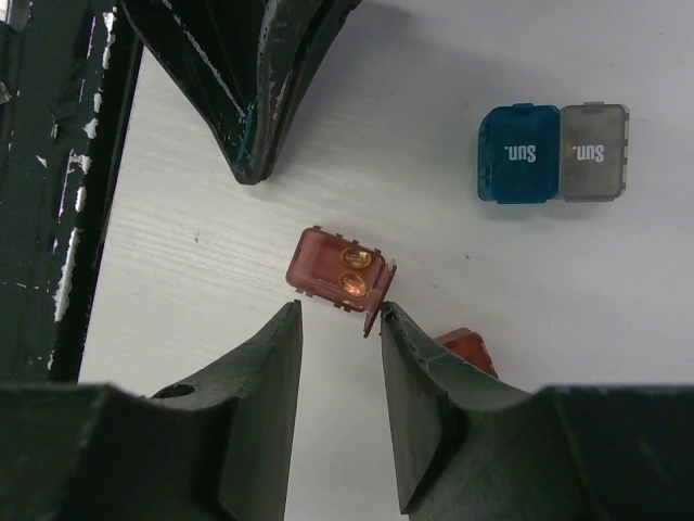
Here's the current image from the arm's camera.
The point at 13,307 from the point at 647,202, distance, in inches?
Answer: They're about 12.2 inches apart.
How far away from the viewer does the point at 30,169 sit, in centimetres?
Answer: About 20.0 centimetres from the camera.
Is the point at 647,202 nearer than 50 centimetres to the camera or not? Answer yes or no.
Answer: yes
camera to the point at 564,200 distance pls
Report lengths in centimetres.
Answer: The camera is 17.8 centimetres from the point at 564,200.
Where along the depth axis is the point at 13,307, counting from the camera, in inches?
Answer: About 8.2 inches from the camera.
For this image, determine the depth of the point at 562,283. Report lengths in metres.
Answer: The point at 562,283 sits about 0.202 metres away.
